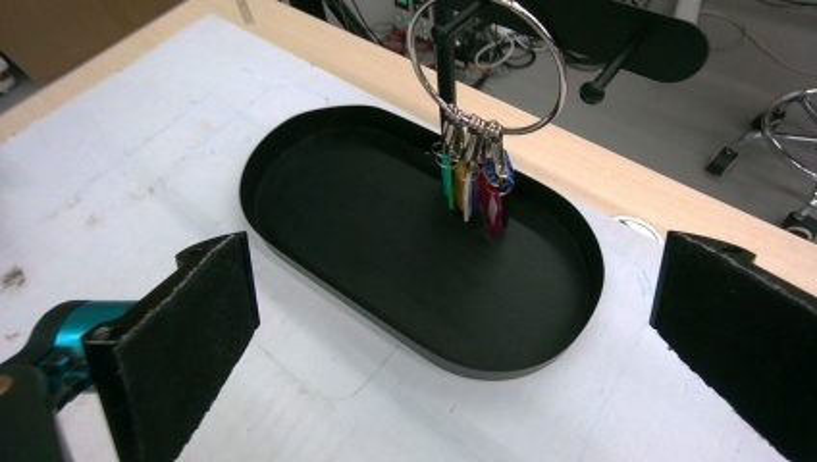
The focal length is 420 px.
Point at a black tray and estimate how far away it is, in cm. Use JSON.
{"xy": [486, 299], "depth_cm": 30.3}
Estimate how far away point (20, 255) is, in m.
0.363
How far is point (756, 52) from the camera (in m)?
1.310
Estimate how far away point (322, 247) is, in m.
0.338
